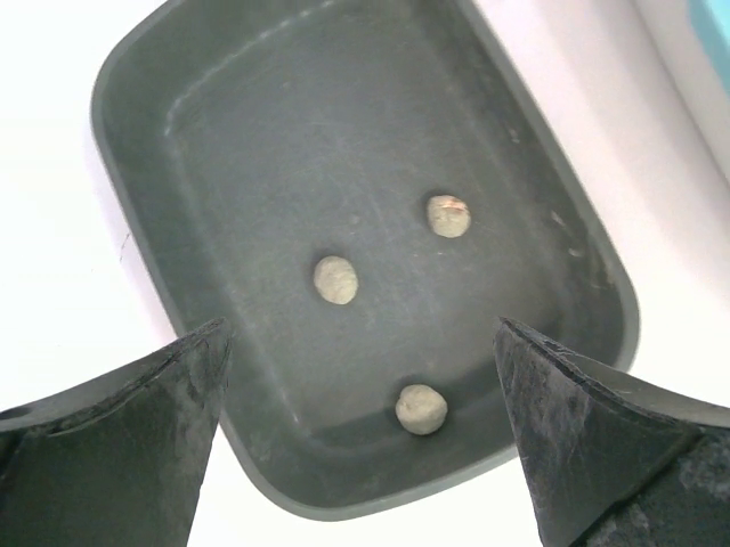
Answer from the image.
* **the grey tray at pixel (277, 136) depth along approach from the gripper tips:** 219 mm.
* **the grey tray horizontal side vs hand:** Left.
